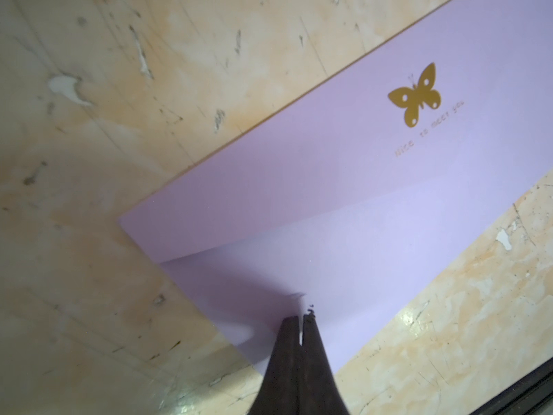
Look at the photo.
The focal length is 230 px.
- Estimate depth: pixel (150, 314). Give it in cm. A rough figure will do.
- From the viewpoint of this photo, pixel (150, 314) is 8 cm away.
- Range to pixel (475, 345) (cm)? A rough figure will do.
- Relative to the camera, pixel (475, 345) sits at a depth of 15 cm.
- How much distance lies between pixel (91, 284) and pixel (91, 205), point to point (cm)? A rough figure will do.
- Straight-line distance, pixel (91, 284) to pixel (91, 205): 2 cm.
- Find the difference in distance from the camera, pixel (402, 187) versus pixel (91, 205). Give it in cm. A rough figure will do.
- Behind pixel (91, 205), at a greater camera distance, sits pixel (402, 187), by 3 cm.
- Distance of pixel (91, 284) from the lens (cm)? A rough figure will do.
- Along the camera's viewing axis, pixel (91, 284) is 7 cm out.
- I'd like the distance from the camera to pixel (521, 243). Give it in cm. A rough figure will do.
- Judging by eye, pixel (521, 243) is 14 cm from the camera.
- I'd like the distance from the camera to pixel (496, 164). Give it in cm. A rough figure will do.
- In camera coordinates, pixel (496, 164) has a depth of 11 cm.
